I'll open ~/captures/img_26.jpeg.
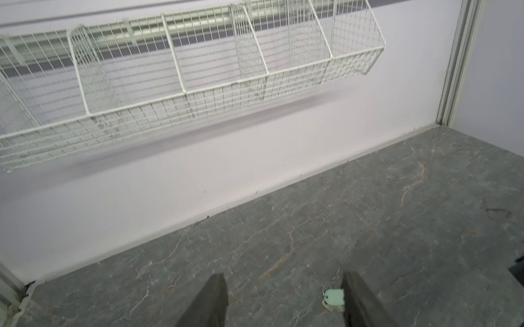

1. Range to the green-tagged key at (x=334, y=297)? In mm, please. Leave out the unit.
375
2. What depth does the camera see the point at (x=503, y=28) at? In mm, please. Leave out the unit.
549
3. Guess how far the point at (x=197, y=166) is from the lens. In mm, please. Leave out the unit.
560
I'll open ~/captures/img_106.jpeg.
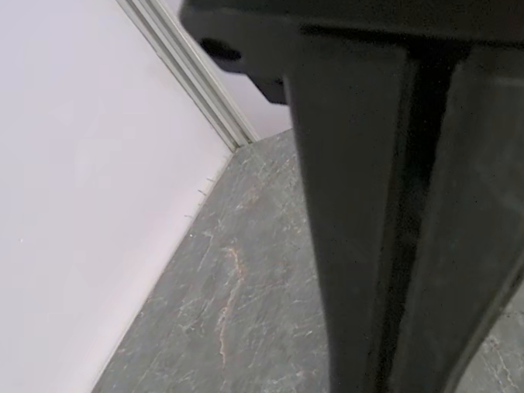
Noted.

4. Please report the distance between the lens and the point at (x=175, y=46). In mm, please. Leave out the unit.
822
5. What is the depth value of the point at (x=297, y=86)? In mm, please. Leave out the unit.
86
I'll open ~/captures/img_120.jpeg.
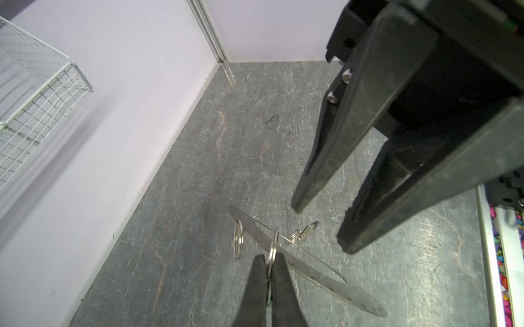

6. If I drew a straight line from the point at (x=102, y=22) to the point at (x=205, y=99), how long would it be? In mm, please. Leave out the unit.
291
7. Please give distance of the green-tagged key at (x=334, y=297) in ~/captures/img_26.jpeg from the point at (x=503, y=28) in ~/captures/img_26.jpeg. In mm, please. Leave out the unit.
752
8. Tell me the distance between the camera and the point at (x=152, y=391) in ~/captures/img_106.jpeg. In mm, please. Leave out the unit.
510
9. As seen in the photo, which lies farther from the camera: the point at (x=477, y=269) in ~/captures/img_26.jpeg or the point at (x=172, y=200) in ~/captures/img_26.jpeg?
point at (x=172, y=200) in ~/captures/img_26.jpeg
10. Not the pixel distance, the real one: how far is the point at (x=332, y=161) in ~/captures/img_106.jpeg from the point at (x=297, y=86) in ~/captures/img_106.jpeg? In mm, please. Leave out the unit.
12
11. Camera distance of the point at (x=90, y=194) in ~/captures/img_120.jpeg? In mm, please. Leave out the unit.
440
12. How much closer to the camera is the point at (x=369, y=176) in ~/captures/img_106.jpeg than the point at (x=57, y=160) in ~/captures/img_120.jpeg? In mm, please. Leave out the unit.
304
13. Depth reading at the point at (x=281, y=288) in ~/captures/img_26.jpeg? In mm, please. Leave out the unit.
407
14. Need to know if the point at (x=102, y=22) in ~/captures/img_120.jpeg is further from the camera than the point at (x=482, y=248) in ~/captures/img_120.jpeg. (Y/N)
Y
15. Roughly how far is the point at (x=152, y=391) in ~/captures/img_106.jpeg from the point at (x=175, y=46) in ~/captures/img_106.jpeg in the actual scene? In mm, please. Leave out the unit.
486
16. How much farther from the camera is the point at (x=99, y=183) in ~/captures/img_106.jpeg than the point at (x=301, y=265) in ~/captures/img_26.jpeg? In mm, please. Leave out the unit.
275
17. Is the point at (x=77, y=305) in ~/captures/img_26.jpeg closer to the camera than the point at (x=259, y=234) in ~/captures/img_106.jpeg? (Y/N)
Y
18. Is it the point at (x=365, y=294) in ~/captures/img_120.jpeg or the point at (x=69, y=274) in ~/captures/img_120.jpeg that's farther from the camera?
point at (x=69, y=274) in ~/captures/img_120.jpeg
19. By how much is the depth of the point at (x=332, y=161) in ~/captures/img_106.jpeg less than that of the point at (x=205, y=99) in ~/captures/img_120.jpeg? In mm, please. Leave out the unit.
556
